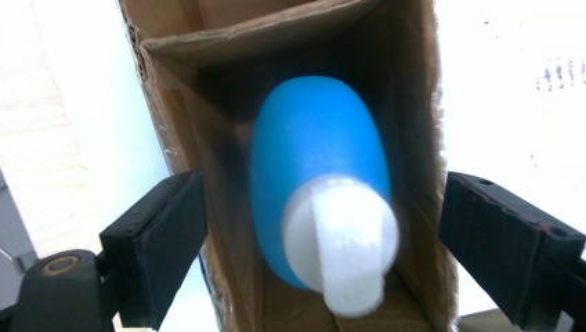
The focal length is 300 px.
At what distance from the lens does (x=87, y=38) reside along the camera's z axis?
0.261 m

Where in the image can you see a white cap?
(342, 242)

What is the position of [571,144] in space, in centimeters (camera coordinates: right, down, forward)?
(28.0, -2.2, 30.0)

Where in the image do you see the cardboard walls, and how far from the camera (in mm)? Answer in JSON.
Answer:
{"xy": [415, 104], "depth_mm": 147}

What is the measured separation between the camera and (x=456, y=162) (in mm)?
294

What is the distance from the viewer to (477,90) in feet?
0.926

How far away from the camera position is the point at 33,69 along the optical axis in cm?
26.7

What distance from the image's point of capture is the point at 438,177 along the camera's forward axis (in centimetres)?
13.1

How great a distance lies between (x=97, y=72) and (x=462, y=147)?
0.347 meters

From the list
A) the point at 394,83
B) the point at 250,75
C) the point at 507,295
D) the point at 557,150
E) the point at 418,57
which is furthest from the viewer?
the point at 557,150

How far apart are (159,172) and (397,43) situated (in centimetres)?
23.2

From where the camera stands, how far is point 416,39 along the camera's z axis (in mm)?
137

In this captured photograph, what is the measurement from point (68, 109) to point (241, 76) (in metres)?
0.162

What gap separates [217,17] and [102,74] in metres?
0.115

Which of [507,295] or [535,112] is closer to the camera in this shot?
[507,295]

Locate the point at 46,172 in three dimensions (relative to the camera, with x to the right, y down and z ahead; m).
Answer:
(-0.236, 0.005, 0.284)

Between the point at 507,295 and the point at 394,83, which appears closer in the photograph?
the point at 507,295

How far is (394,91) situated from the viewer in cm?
16.7

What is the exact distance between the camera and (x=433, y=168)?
138mm

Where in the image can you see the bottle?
(318, 151)
